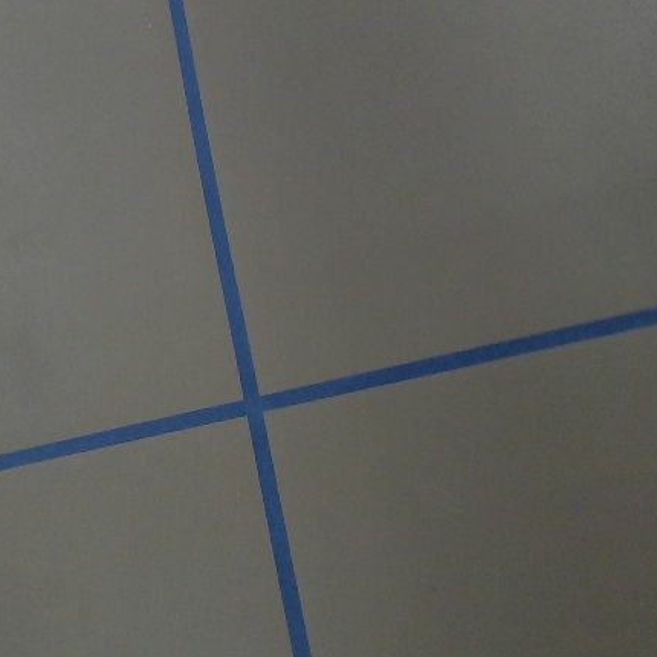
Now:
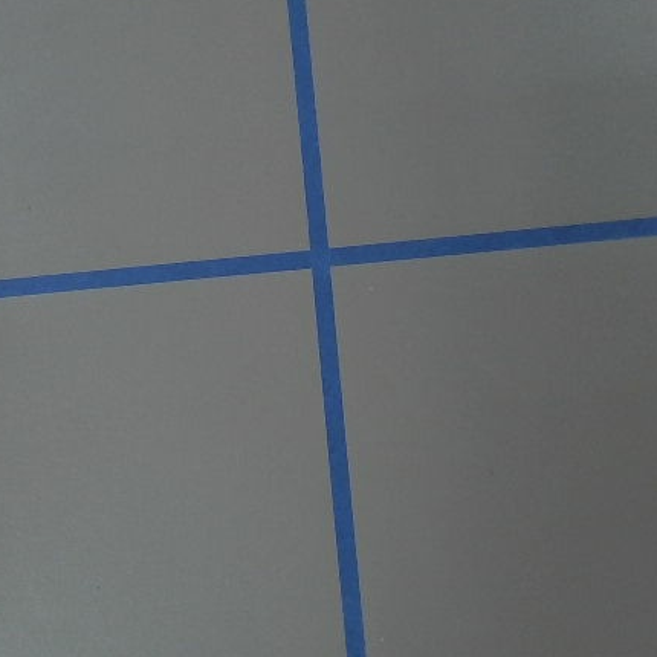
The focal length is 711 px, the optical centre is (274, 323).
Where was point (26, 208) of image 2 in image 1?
[3, 394]
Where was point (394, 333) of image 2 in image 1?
[325, 466]
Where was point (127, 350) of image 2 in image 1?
[93, 509]
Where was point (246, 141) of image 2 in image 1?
[180, 313]
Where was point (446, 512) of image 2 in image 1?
[394, 633]
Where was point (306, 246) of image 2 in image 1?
[240, 396]
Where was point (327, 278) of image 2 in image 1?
[261, 423]
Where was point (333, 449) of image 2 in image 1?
[282, 582]
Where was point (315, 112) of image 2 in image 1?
[235, 281]
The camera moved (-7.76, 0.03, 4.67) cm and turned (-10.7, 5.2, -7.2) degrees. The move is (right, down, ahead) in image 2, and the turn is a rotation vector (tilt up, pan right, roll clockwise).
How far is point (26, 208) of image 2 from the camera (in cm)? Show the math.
Same point in image 1: (3, 394)
Lens distortion: small
With the camera's turn undone = (3, 394) rotated by (10.7, -5.2, 7.2) degrees = (-73, 221)
Disparity in x = -73 − 26 = -99 px
Pixels from centre = -73 − 274 = -347 px
Depth = (focal length × move right − pixels from centre × move ahead) ÷ disparity = (711 × (-7.76) − (-347) × 4.67) ÷ (-99) = (-5517.36 − (-1620.49)) ÷ (-99) = -3896.87 ÷ (-99) = 39.4 cm
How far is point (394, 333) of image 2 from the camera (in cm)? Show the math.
Same point in image 1: (325, 466)
Lens distortion: small
With the camera's turn undone = (325, 466) rotated by (10.7, -5.2, 7.2) degrees = (250, 333)
Disparity in x = 250 − 394 = -144 px
Pixels from centre = 250 − 274 = -24 px
Depth = (focal length × move right − pixels from centre × move ahead) ÷ disparity = (711 × (-7.76) − (-24) × 4.67) ÷ (-144) = (-5517.36 − (-112.08)) ÷ (-144) = -5405.28 ÷ (-144) = 37.5 cm
